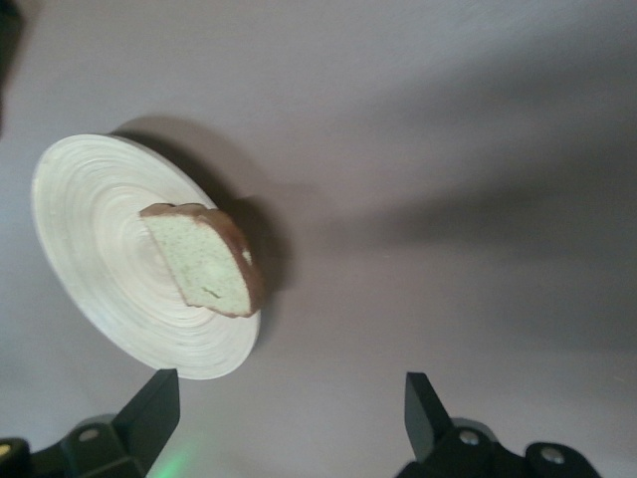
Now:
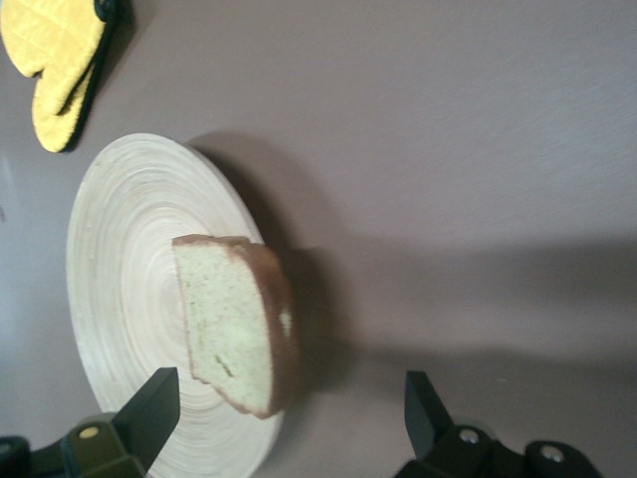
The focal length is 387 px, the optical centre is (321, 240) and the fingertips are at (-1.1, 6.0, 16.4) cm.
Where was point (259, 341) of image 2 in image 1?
[233, 272]
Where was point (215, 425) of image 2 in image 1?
[214, 331]
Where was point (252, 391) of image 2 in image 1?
[236, 303]
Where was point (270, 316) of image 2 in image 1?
[236, 256]
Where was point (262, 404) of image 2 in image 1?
[245, 309]
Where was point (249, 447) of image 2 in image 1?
[243, 337]
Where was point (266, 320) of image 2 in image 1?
[234, 259]
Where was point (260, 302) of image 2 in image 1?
[227, 249]
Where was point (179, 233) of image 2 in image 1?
[141, 205]
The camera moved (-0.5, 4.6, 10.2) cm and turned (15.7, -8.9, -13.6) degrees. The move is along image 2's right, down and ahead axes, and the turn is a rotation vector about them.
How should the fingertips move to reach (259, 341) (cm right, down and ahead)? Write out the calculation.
Same point in image 1: (233, 272)
Lens distortion: small
With the camera's turn undone = (233, 272) rotated by (-15.7, 8.9, 13.6) degrees = (273, 365)
Disparity in y = 365 - 341 = 24 px
Pixels from centre = 365 - 240 = 125 px
Depth = (focal length * move down - pixels from centre * move ahead) / disparity = (387 * 4.6 - 125 * 10.2) / 24 = (1780.2 - 1275) / 24 = 505.2 / 24 = 21.1 cm
Right of the camera = (x - centre x) * depth / focal length = (259 - 321) * 21.1 / 387 = -3.4 cm
Down from the camera = (y - centre y) * depth / focal length = (341 - 240) * 21.1 / 387 = 5.5 cm
From the fingertips = (right, down, depth) - fingertips = (-3.4, 5.5, 21.1) - (-1.1, 6.0, 16.4) = (-2.3, -0.5, 4.7) cm
Would the fingertips close on that exact spot? no
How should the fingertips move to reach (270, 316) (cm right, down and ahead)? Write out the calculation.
Same point in image 1: (236, 256)
Lens distortion: small
With the camera's turn undone = (236, 256) rotated by (-15.7, 8.9, 13.6) degrees = (281, 350)
Disparity in y = 350 - 316 = 34 px
Pixels from centre = 350 - 240 = 110 px
Depth = (focal length * move down - pixels from centre * move ahead) / disparity = (387 * 4.6 - 110 * 10.2) / 34 = (1780.2 - 1122) / 34 = 658.2 / 34 = 19.4 cm
Right of the camera = (x - centre x) * depth / focal length = (270 - 321) * 19.4 / 387 = -2.6 cm
Down from the camera = (y - centre y) * depth / focal length = (316 - 240) * 19.4 / 387 = 3.8 cm
From the fingertips = (right, down, depth) - fingertips = (-2.6, 3.8, 19.4) - (-1.1, 6.0, 16.4) = (-1.5, -2.2, 3.0) cm
Would the fingertips close on that exact spot? no
